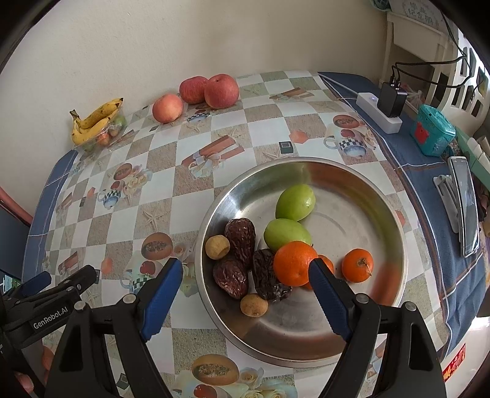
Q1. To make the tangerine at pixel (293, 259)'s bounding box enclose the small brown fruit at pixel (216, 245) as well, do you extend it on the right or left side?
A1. left

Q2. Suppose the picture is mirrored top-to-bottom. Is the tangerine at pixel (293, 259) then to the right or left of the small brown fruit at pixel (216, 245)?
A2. right

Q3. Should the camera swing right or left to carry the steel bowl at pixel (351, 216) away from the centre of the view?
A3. left

